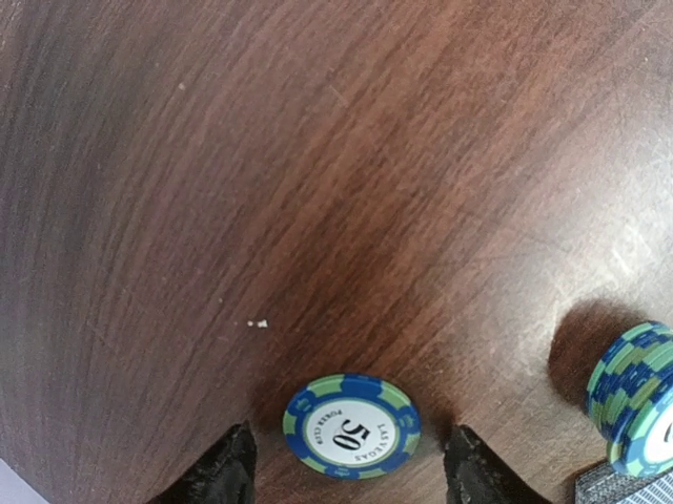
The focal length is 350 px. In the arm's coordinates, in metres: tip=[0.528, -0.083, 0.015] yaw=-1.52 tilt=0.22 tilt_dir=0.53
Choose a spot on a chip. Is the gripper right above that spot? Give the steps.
Chip: at (351, 425)
Where the gripper would land: (349, 444)
Error right in the picture ≈ 0.000 m
Error up in the picture ≈ 0.008 m
Picture right, in the arm's axes = (cos(yaw), sin(yaw)) = (cos(-1.52), sin(-1.52)) = (0.051, -0.999)
Picture up, in the arm's axes = (-sin(yaw), cos(yaw)) = (0.999, 0.051)
Move = error right × picture right + error up × picture up = 0.000 × (0.051, -0.999) + 0.008 × (0.999, 0.051) = (0.008, 0.000) m
Goal = tip + move = (0.528, -0.083) + (0.008, 0.000) = (0.536, -0.083) m
Distance to move = √(0.008² + 0.000²) = 0.008 m
Lined up (within 0.02 m)? 0.008 < 0.02, so yes
